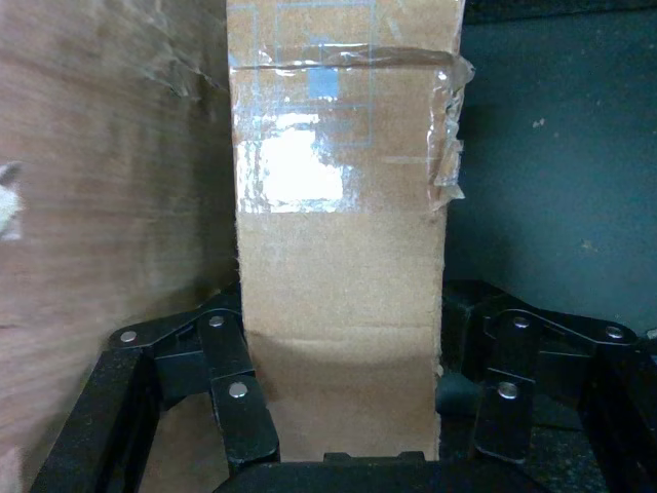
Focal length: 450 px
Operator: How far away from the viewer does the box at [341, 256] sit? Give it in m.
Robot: Estimated at 0.115 m.
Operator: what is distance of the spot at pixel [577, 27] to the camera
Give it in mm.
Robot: About 241 mm from the camera.
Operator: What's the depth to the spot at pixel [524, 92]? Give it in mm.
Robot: Approximately 249 mm.
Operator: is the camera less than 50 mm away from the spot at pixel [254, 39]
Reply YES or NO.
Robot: NO
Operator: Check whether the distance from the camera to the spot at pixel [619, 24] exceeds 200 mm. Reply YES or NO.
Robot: YES
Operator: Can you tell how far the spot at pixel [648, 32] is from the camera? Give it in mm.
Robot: The spot at pixel [648, 32] sits about 233 mm away.
